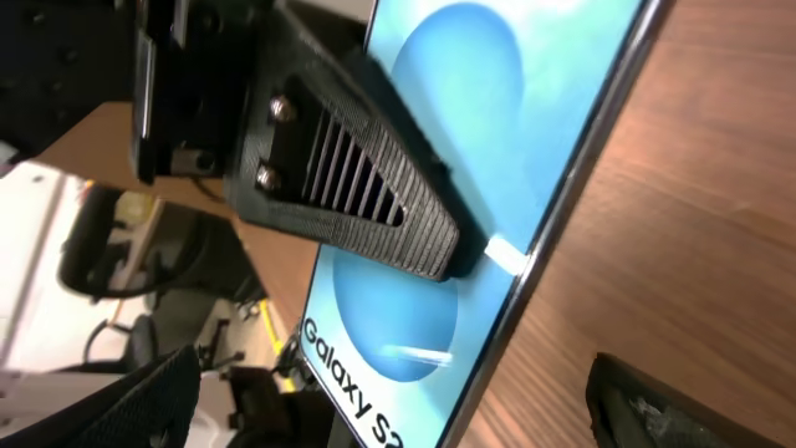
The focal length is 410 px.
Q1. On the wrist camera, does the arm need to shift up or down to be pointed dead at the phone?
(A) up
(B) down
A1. A

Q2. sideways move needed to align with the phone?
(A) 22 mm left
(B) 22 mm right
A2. B

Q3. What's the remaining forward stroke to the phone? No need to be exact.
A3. 8 mm

